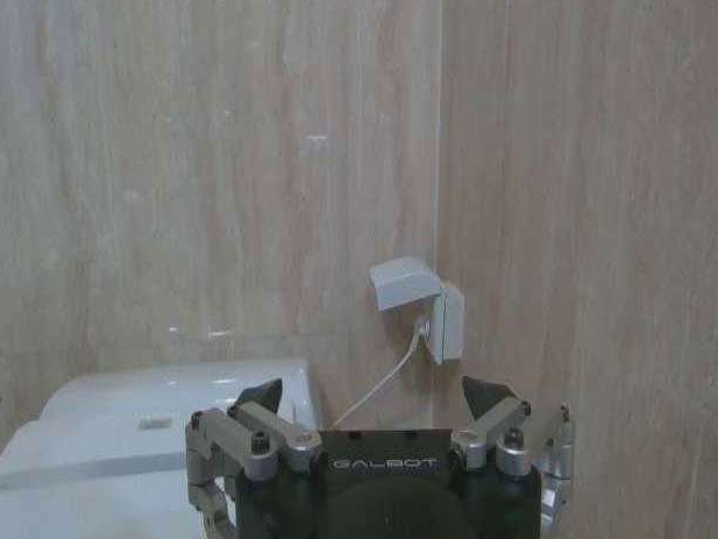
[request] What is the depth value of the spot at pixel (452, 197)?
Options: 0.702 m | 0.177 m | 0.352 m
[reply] 0.702 m
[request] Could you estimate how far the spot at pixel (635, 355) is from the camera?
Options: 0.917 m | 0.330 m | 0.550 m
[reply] 0.330 m
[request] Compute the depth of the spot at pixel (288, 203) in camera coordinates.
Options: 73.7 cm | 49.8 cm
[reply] 73.7 cm
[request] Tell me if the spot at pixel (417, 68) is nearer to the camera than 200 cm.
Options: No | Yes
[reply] Yes
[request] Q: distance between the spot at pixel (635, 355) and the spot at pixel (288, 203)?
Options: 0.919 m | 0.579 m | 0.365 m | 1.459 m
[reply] 0.579 m
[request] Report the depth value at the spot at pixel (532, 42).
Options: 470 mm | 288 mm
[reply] 470 mm
